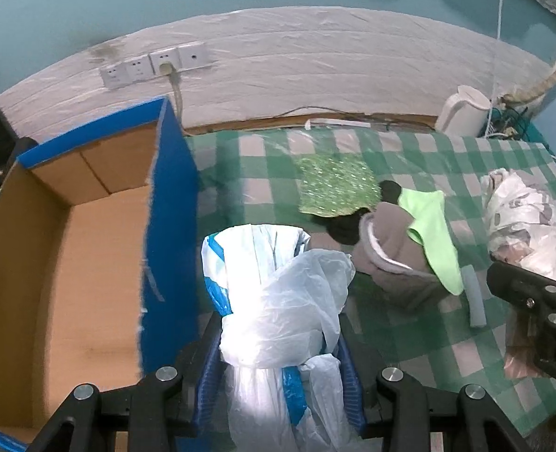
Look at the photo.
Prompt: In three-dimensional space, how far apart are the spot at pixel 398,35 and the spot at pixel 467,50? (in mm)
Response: 265 millimetres

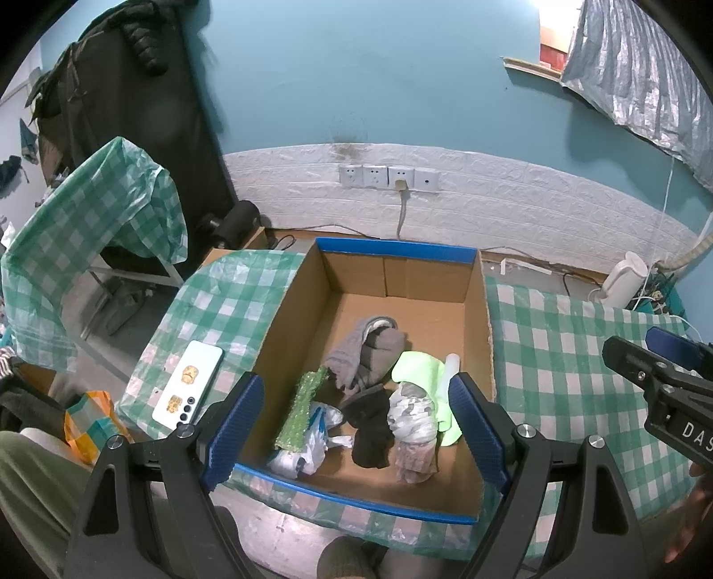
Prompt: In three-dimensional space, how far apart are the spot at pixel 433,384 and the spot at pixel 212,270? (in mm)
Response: 461 millimetres

